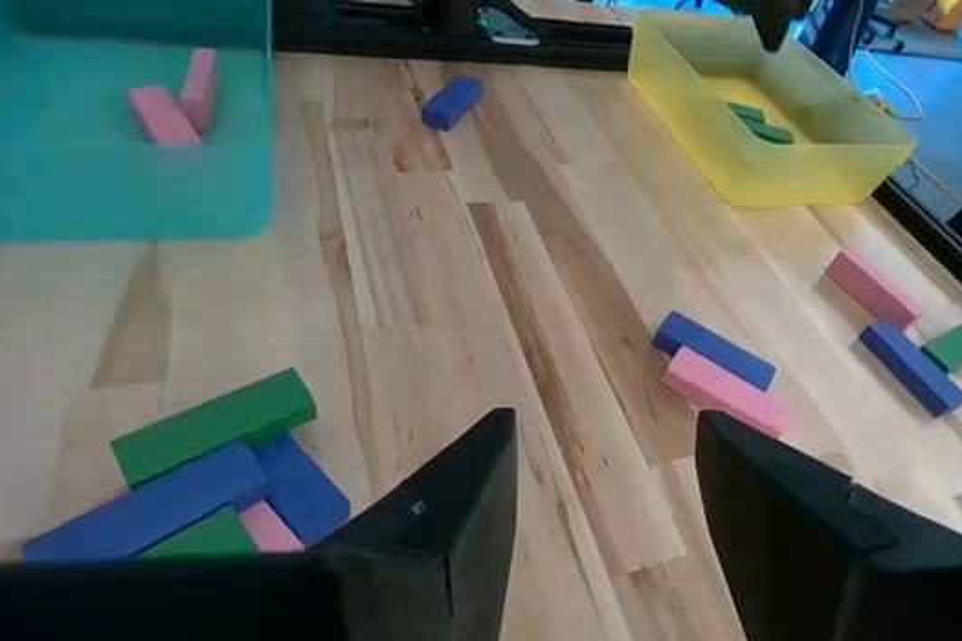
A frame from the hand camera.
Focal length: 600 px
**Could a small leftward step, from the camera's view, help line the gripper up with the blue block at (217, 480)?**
yes

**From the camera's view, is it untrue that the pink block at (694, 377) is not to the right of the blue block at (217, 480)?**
yes

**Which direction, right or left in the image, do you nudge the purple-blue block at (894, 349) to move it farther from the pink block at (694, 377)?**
right

